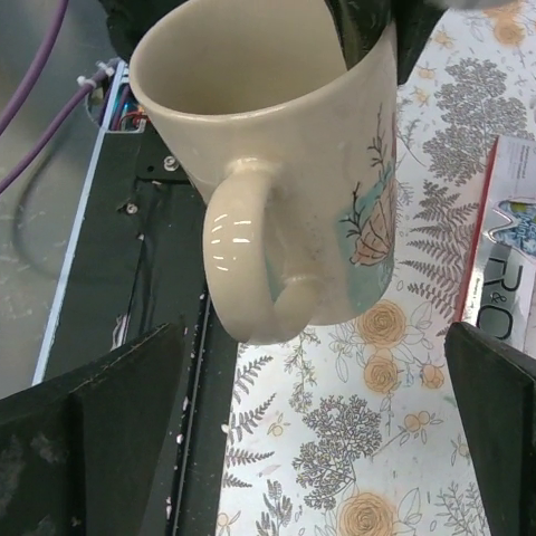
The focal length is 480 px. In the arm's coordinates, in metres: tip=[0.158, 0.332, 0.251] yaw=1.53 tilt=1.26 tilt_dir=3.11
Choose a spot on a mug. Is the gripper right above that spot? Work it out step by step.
Mug: at (313, 179)
Spot straight below the gripper: (323, 413)
Error right in the picture ≈ 0.000 m
Error up in the picture ≈ 0.051 m
Picture right, in the arm's axes = (cos(yaw), sin(yaw)) = (cos(1.53), sin(1.53)) = (0.041, 0.999)
Picture up, in the arm's axes = (-sin(yaw), cos(yaw)) = (-0.999, 0.041)
Move = error right * picture right + error up * picture up = 0.000 * (0.041, 0.999) + 0.051 * (-0.999, 0.041) = (-0.051, 0.002) m
Goal = tip + move = (0.158, 0.332) + (-0.051, 0.002) = (0.107, 0.334) m
Distance to move = sqrt((-0.051)^2 + 0.002^2) = 0.051 m
Lined up (within 0.02 m)? 0.051 >= 0.02, so no
